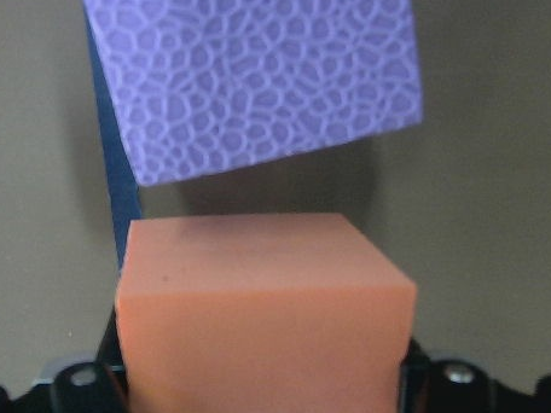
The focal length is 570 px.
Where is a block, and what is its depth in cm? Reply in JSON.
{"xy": [265, 325], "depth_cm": 11.1}
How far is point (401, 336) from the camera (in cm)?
11.3
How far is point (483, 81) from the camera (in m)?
0.171
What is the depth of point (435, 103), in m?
0.172
